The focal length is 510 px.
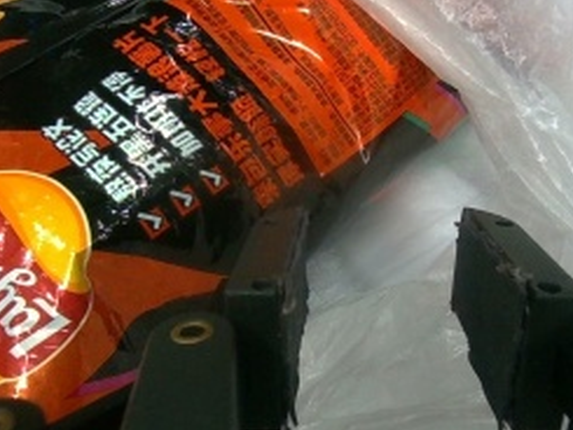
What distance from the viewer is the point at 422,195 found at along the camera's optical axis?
182mm

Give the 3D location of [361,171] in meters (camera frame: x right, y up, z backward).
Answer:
(0.022, 0.013, -0.148)

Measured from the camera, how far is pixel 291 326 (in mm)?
79

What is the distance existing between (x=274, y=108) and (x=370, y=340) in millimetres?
79

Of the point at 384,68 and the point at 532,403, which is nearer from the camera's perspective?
the point at 532,403

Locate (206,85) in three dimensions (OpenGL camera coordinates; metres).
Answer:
(-0.019, 0.031, -0.125)

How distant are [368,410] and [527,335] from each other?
0.092 m

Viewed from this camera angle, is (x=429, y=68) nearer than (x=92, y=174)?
No

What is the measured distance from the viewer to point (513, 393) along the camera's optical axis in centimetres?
7.5

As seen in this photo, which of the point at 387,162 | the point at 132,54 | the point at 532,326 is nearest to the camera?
the point at 532,326

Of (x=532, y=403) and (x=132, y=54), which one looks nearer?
(x=532, y=403)

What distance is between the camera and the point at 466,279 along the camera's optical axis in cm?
9.7

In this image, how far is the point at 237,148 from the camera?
124mm

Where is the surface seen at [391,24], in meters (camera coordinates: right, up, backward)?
(0.031, 0.056, -0.149)

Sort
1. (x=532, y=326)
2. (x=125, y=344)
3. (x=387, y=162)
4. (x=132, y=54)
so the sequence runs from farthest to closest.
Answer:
(x=387, y=162) > (x=132, y=54) > (x=125, y=344) > (x=532, y=326)

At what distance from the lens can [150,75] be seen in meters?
0.123

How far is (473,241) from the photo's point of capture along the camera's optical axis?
9.3cm

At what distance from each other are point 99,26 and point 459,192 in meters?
0.126

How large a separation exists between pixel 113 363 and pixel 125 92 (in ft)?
0.201

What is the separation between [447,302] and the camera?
0.161 metres

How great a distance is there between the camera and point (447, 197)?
0.592ft

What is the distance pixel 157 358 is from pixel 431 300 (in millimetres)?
115

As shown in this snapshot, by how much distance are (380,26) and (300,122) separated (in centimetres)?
4.3
